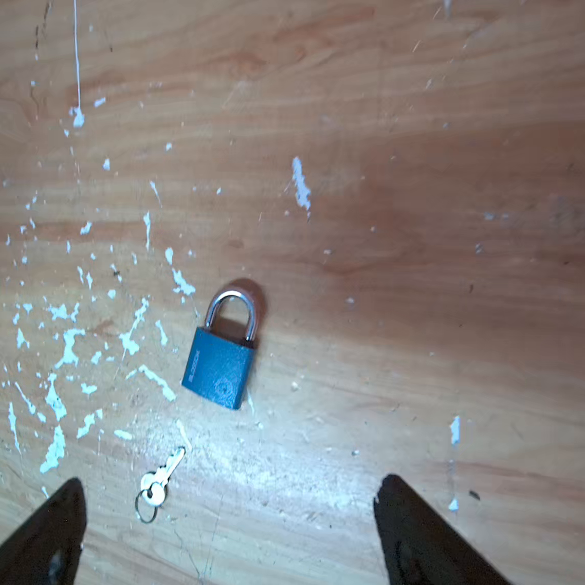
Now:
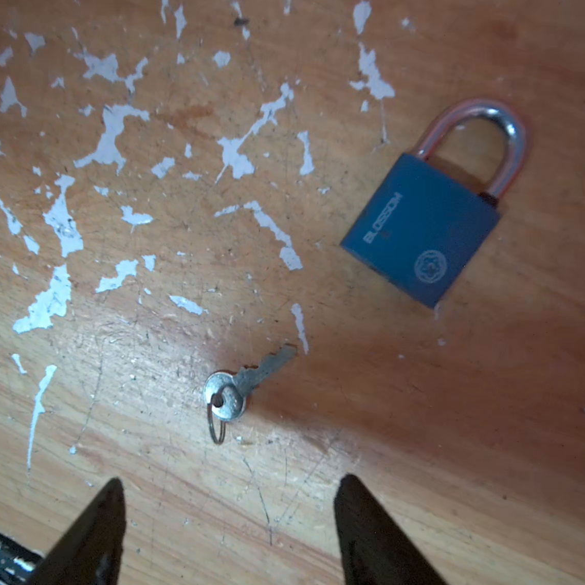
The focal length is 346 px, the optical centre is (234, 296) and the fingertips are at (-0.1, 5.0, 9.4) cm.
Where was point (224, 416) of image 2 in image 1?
[156, 503]
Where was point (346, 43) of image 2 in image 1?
[166, 270]
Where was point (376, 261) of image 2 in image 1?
[197, 391]
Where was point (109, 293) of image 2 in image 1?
[83, 437]
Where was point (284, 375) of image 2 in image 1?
[183, 467]
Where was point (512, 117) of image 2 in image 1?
[245, 294]
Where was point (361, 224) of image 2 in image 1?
[187, 371]
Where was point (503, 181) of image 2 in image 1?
[251, 328]
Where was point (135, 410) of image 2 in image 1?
[109, 510]
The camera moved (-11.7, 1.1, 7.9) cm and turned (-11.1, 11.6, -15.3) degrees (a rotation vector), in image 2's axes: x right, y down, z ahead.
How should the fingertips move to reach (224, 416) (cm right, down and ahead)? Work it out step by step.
In image 1: (156, 503)
Lens distortion: small
Corrected for the turn = (156, 503) rotated by (11.1, -11.6, 15.3) degrees = (44, 398)
Disparity in x = 44 - 224 = -180 px
Pixels from centre = 44 - 234 = -190 px
Depth = (focal length × move right - pixels from centre × move ahead) / disparity = (346 × (-11.7) - (-190) × 7.9) / (-180) = (-4048.2 - (-1501)) / (-180) = -2547.2 / (-180) = 14.2 cm
Right of the camera ≈ -0.4 cm
Down from the camera ≈ 4.6 cm
From the fingertips = (right, down, depth) - fingertips = (-0.4, 4.6, 14.2) - (-0.1, 5.0, 9.4) = (-0.3, -0.4, 4.8) cm
Would closing now pinch that exact spot? no
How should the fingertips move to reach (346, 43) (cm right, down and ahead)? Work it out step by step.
In image 1: (166, 270)
Lens distortion: small
Corrected for the turn = (166, 270) rotated by (11.1, -11.6, 15.3) degrees = (105, 168)
Disparity in x = 105 - 346 = -241 px
Pixels from centre = 105 - 234 = -129 px
Depth = (focal length × move right - pixels from centre × move ahead) / disparity = (346 × (-11.7) - (-129) × 7.9) / (-241) = (-4048.2 - (-1019.1)) / (-241) = -3029.1 / (-241) = 12.6 cm
Right of the camera ≈ 4.1 cm
Down from the camera ≈ -8.6 cm
From the fingertips = (right, down, depth) - fingertips = (4.1, -8.6, 12.6) - (-0.1, 5.0, 9.4) = (4.2, -13.6, 3.2) cm
Would closing now pinch that exact spot? no
